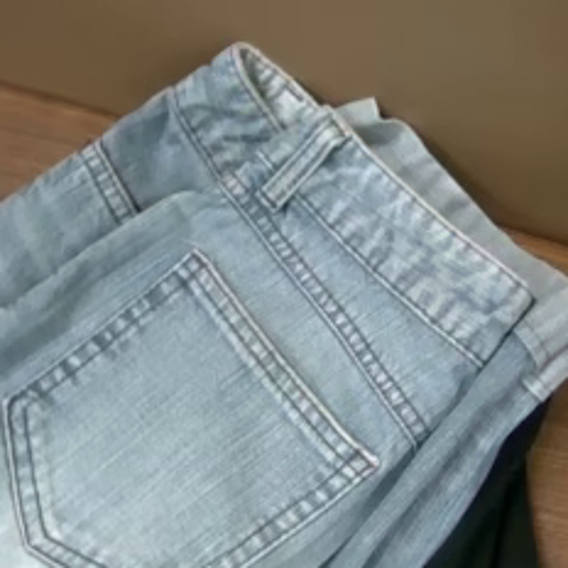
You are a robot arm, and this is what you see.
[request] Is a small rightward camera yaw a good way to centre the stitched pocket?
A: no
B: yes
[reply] A
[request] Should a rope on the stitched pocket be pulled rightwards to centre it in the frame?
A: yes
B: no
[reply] A
